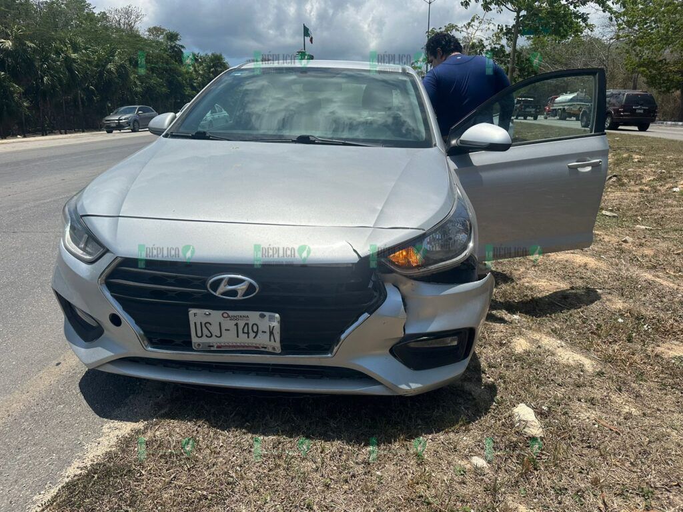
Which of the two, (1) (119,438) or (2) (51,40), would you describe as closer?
(1) (119,438)

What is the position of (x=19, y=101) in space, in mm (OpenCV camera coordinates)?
(-14759, -7097, 24328)

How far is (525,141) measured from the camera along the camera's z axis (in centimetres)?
344

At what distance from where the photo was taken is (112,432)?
2.17 meters

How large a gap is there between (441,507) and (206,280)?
1129 millimetres

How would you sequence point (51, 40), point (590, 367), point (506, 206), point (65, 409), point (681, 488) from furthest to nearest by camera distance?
point (51, 40) → point (506, 206) → point (590, 367) → point (65, 409) → point (681, 488)

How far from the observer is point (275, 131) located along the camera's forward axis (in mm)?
3043

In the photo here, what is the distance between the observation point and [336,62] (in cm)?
374

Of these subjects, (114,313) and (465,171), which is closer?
(114,313)

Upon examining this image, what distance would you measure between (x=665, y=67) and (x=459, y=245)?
124 feet

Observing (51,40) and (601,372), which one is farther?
(51,40)

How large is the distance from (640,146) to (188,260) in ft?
47.6

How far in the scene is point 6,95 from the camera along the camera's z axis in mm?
23469

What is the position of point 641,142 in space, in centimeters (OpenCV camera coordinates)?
(846, -320, 1497)

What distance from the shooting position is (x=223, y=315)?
1940 mm

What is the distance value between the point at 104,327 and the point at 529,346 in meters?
2.22

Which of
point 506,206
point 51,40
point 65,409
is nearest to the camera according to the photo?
point 65,409

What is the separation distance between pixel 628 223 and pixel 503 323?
359 centimetres

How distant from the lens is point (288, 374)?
2072 millimetres

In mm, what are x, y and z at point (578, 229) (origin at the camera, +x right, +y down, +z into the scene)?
(1559, -173, 3496)

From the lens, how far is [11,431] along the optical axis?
7.14ft

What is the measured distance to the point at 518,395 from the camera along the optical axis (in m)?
2.49

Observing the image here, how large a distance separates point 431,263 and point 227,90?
209cm
